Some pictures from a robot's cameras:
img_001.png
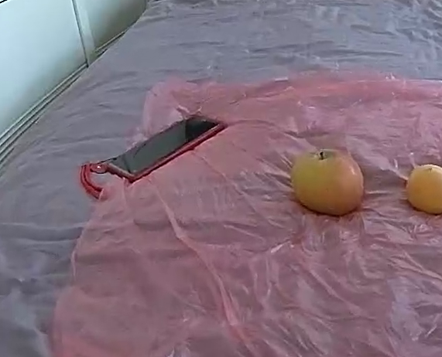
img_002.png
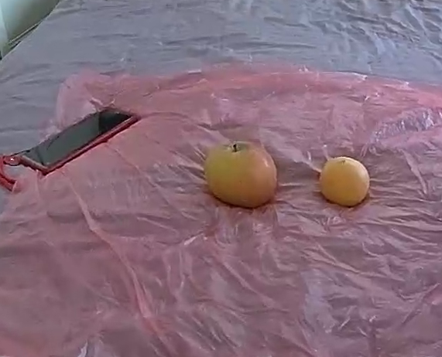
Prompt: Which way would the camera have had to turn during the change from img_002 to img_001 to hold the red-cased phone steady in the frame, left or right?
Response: right

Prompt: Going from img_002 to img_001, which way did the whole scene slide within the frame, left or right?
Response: right

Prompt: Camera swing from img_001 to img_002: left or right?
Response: right

